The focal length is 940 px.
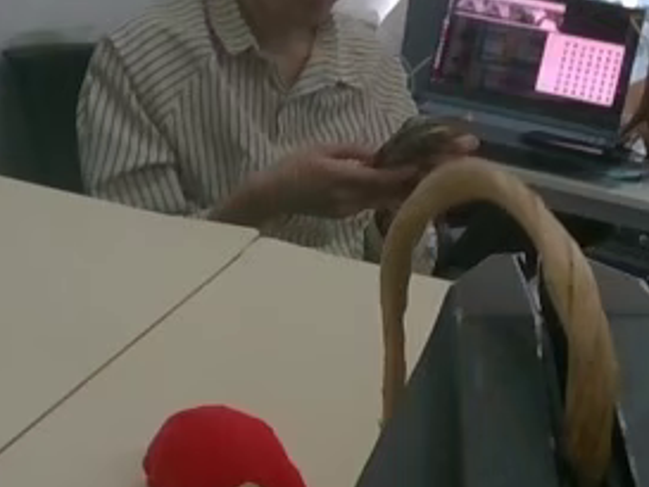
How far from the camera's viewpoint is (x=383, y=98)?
1.06 metres

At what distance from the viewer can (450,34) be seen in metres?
1.33

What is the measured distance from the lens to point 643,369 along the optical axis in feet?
0.23

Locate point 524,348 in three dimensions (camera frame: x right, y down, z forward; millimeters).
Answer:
(16, 8, 72)

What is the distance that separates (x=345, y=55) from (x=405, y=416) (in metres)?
0.99

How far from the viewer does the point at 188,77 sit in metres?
0.98

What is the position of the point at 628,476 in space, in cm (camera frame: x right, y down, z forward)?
(2.0, 1.5, 6.0)

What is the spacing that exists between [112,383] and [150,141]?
469 mm

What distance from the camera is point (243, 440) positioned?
1.481 feet

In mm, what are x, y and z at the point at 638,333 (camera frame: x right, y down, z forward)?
(25, 7, 73)

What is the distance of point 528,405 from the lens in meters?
0.07

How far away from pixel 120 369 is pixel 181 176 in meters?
0.45

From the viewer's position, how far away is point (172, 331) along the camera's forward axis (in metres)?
0.62

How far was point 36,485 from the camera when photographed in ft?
1.47

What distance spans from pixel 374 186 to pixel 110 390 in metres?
0.42

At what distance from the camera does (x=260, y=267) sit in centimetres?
80.3
